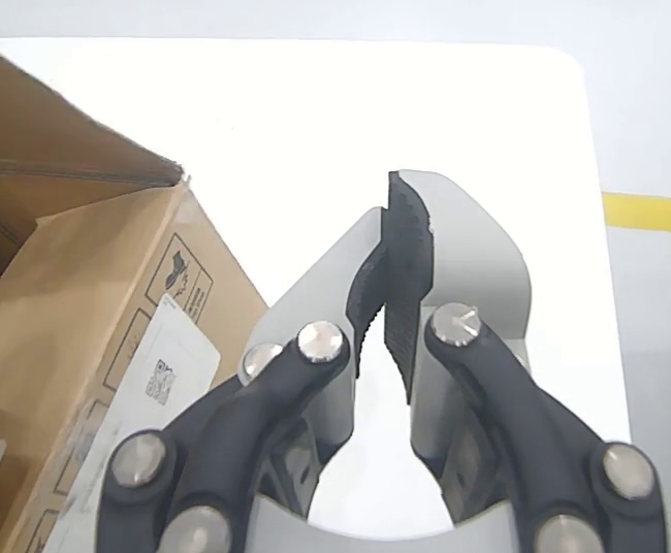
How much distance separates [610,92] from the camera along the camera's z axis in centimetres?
127.1

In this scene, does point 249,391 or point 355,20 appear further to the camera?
point 355,20

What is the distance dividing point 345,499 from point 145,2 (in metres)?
2.107

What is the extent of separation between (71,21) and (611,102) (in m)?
1.960

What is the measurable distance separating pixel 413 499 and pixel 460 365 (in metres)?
0.255

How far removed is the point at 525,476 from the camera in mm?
67

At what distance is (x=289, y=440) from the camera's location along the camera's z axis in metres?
0.083

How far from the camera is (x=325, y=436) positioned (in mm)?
92

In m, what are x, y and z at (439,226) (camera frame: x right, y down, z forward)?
(0.020, -0.010, 0.102)

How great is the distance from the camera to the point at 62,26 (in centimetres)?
186.7

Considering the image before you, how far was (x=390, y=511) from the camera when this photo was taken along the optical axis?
12.06 inches

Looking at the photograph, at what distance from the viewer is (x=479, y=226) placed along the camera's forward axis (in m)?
0.102

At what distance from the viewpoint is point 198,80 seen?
1.823ft

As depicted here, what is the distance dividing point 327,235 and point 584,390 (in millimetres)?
225

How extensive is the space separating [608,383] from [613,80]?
4.301 ft

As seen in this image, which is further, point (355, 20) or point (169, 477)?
point (355, 20)

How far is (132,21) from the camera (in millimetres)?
1814

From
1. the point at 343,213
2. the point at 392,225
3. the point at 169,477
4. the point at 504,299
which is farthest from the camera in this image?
the point at 343,213

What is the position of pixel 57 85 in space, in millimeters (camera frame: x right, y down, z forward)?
(-334, -226, 591)

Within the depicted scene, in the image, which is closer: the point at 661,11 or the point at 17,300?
the point at 17,300

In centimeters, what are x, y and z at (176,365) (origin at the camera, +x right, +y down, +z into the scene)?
(-8.1, 4.4, 26.5)

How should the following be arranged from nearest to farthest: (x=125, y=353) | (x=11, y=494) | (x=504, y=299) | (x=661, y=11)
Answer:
(x=504, y=299), (x=11, y=494), (x=125, y=353), (x=661, y=11)

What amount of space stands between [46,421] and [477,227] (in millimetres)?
182
